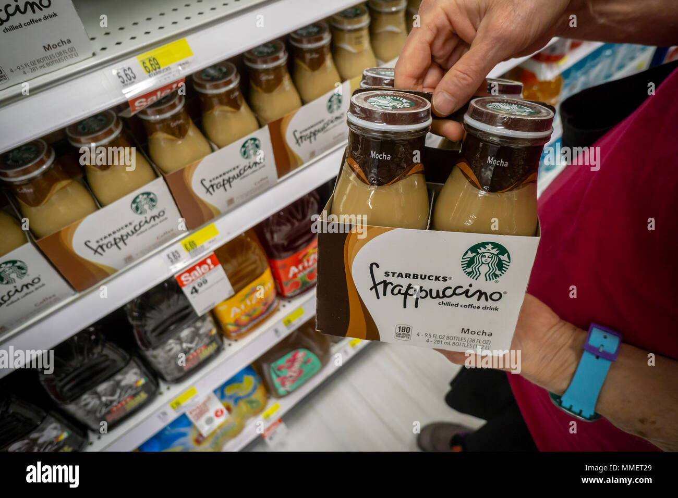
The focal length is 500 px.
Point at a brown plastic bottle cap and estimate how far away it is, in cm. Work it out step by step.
Position in the image: (510, 117)
Opposite edges: (467, 112), (553, 123)
Span in the image = √((553 - 467)² + (123 - 112)²) = 87 px
True span ≈ 5.0 cm
Distance = focal length · true span / span in the image = 500 · 5.0 / 87 = 28.7 cm
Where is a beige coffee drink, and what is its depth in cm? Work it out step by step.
Position in the image: (384, 161)
Opposite edges: (382, 225), (388, 92)
Span in the image = √((388 - 382)² + (225 - 92)²) = 133 px
True span ≈ 8.2 cm
Distance = focal length · true span / span in the image = 500 · 8.2 / 133 = 30.8 cm
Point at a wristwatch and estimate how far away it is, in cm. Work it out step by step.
Position in the image: (590, 373)
Opposite edges: (573, 416), (609, 328)
Span in the image = √((609 - 573)² + (416 - 328)²) = 95 px
True span ≈ 6.6 cm
Distance = focal length · true span / span in the image = 500 · 6.6 / 95 = 34.7 cm
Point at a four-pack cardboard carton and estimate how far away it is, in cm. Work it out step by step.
Position in the image: (422, 285)
Opposite edges: (318, 275), (523, 293)
Span in the image = √((523 - 318)² + (293 - 275)²) = 206 px
True span ≈ 13.3 cm
Distance = focal length · true span / span in the image = 500 · 13.3 / 206 = 32.3 cm
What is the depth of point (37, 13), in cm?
31.1
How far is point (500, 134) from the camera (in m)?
0.29
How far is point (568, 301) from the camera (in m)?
0.38
